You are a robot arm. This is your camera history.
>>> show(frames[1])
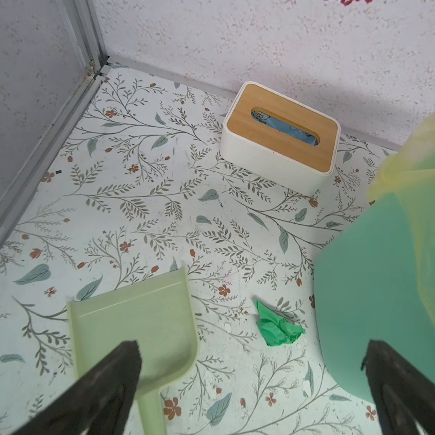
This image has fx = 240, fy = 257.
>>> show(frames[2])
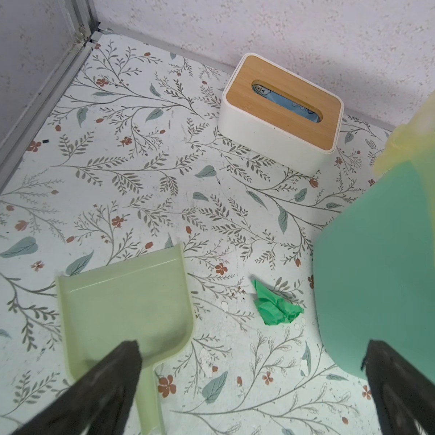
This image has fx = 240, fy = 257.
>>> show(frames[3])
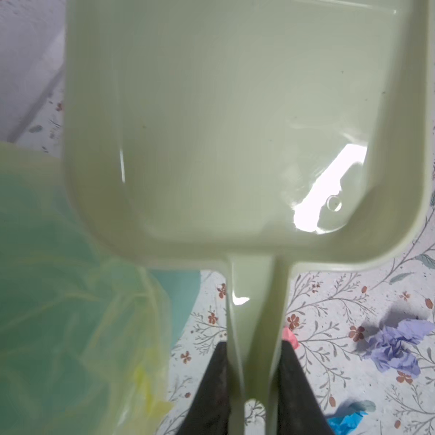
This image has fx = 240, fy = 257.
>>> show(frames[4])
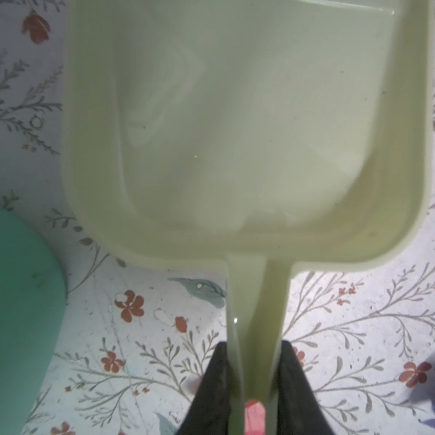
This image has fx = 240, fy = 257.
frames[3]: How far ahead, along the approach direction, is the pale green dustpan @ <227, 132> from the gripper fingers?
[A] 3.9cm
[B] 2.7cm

A

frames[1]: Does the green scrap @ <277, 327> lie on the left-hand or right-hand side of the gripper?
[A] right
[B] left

A

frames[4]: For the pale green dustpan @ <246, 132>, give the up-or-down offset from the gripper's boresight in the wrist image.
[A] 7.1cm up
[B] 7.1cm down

A

